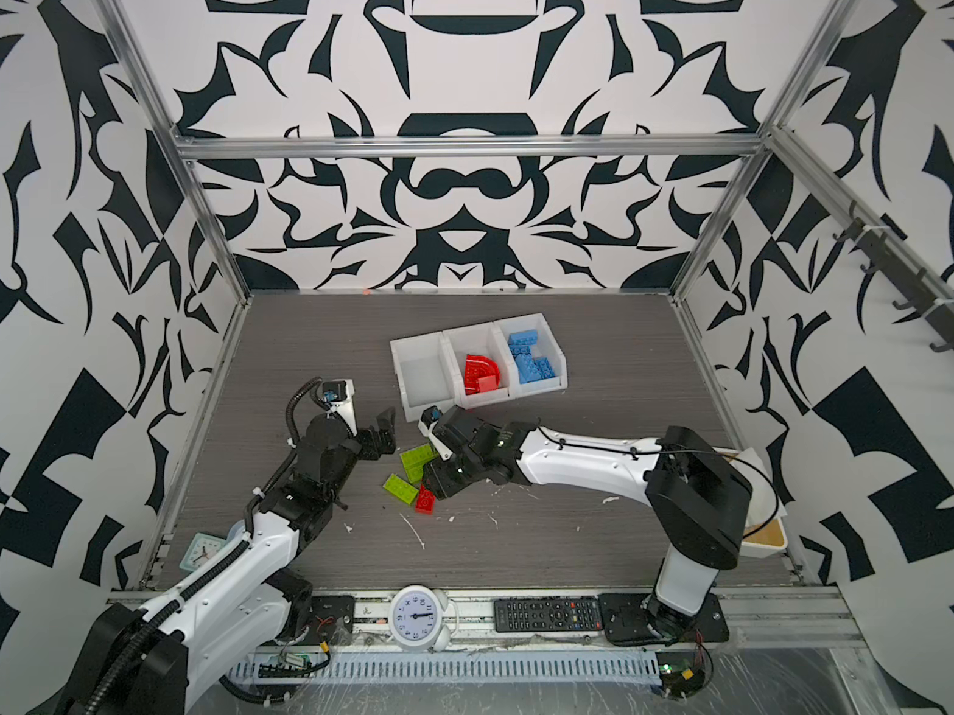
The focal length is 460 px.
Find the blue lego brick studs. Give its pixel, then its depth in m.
(518, 342), 1.104 m
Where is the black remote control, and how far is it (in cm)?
(517, 614), 74.7 cm
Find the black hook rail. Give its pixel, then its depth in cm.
(923, 294), 61.4 cm
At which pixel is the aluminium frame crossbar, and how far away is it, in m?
(171, 147), 0.937 m
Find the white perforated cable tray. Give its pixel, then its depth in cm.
(587, 662), 72.3 cm
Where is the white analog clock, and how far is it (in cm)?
(415, 619), 73.3 cm
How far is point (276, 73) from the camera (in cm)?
85.0
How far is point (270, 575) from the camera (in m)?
0.56
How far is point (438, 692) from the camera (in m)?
0.70
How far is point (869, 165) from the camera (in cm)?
73.6
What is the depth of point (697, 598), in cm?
60.3
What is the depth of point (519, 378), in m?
1.00
